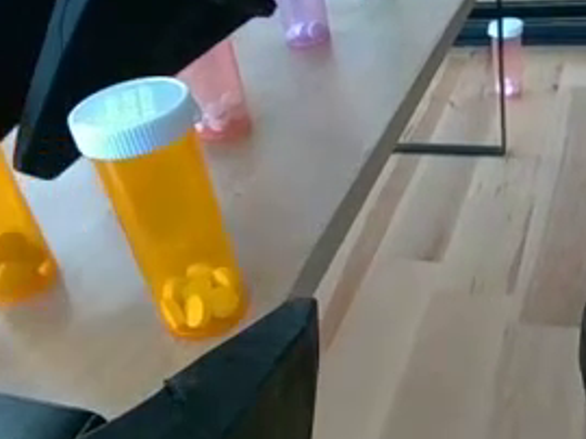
Q1. Reading across the image the way English is read, which one comes earlier, the white cap seen at (137, 116) or the light pink bottle seen at (513, 29)?
A1. the white cap

Q2. If columns are counted from the image's right edge, is the white cap seen at (137, 116)'s column number minus the light pink bottle seen at (513, 29)'s negative or positive?
A2. positive

